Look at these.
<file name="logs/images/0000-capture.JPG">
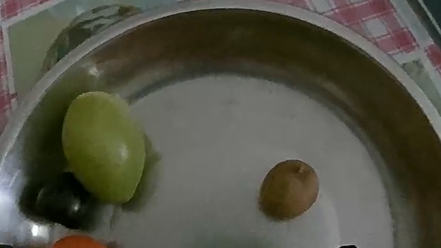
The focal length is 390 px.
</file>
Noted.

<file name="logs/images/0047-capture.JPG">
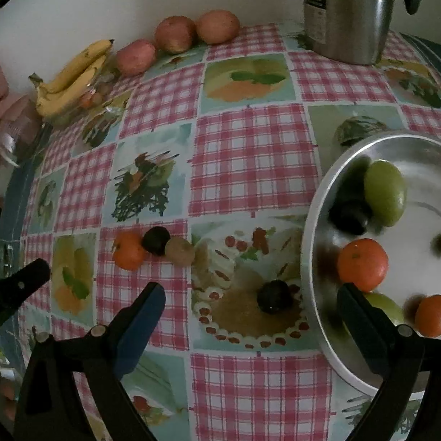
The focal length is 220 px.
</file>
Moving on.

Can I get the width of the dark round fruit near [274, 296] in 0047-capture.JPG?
26 mm
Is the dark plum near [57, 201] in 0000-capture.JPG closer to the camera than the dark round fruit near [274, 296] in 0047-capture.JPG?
no
